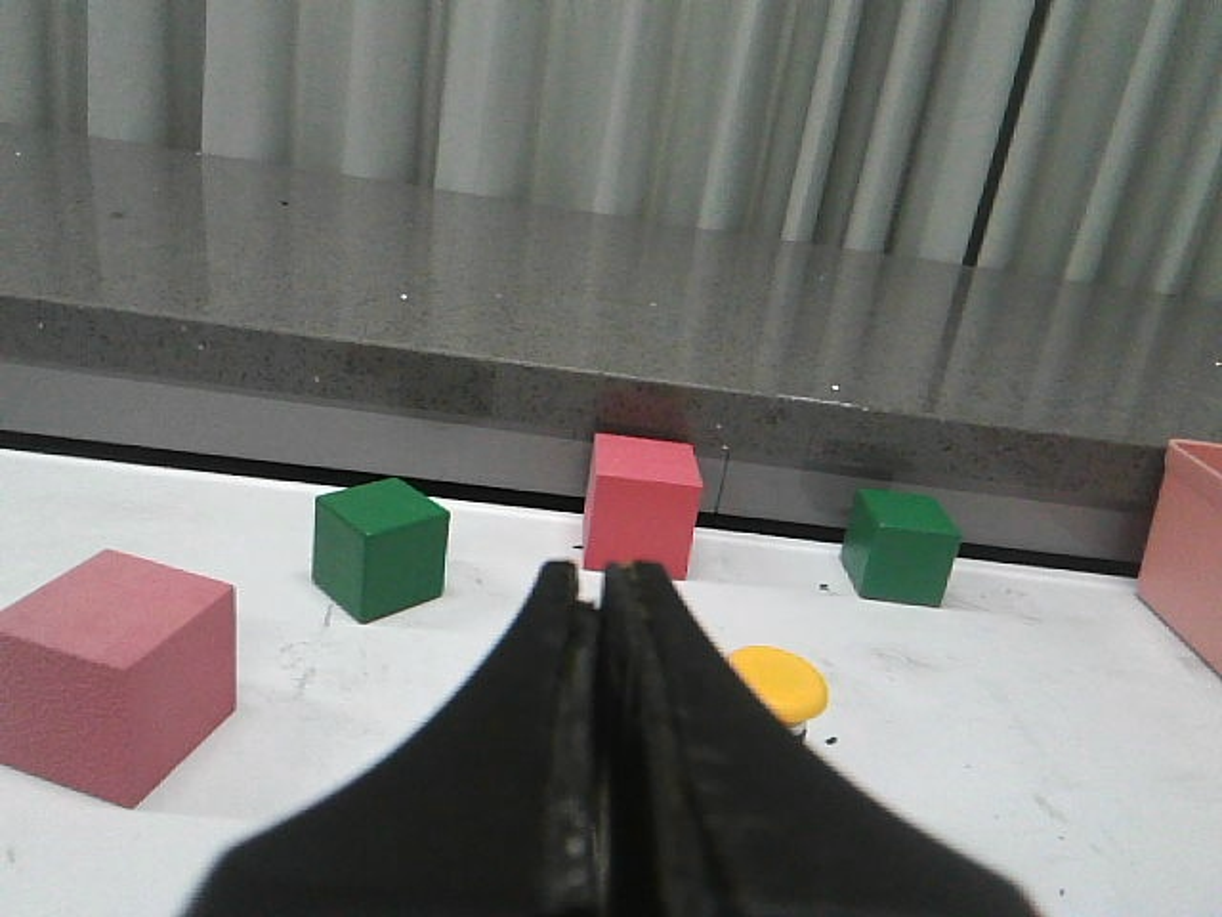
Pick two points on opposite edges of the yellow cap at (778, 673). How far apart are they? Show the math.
Actual span ≈ 3.5 cm
Edge pixels: (751, 646), (820, 715)
Span in pixels = sqrt((820 - 751)^2 + (715 - 646)^2) = 98 px
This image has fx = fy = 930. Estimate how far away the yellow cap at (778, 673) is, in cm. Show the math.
Depth = focal length * actual span / span in pixels = 930 * 3.5 / 98 = 33.2 cm
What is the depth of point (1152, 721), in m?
0.473
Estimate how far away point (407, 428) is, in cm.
57.9
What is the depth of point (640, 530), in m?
0.521
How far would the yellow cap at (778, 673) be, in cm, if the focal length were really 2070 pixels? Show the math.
Depth = focal length * actual span / span in pixels = 2070 * 3.5 / 98 = 73.9 cm
